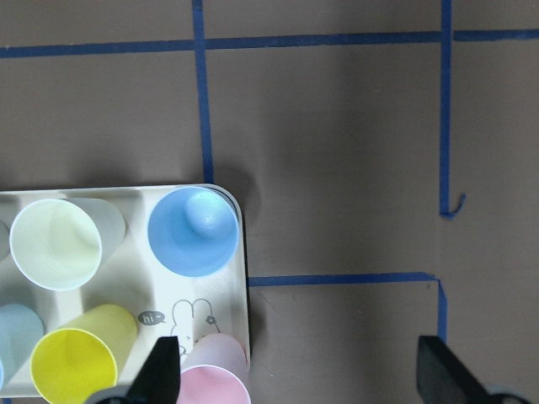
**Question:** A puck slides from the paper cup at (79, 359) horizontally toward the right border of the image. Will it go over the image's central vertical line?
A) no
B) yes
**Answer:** B

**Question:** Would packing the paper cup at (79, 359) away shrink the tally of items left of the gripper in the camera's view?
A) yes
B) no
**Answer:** A

